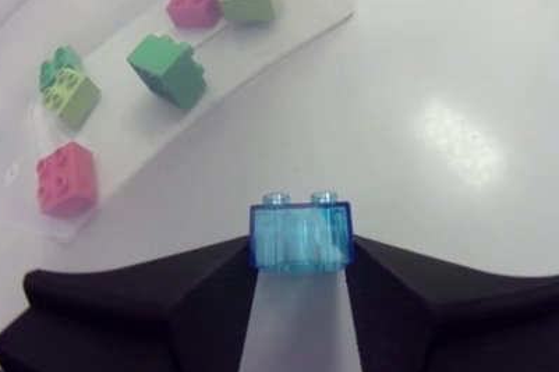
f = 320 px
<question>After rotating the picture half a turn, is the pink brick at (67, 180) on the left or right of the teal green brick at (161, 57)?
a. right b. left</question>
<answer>a</answer>
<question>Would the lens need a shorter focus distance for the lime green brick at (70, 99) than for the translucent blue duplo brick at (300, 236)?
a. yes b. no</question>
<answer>b</answer>
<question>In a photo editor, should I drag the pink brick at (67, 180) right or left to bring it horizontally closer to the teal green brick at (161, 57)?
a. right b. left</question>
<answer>a</answer>
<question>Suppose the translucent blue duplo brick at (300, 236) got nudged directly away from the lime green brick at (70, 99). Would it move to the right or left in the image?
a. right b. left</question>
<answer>a</answer>
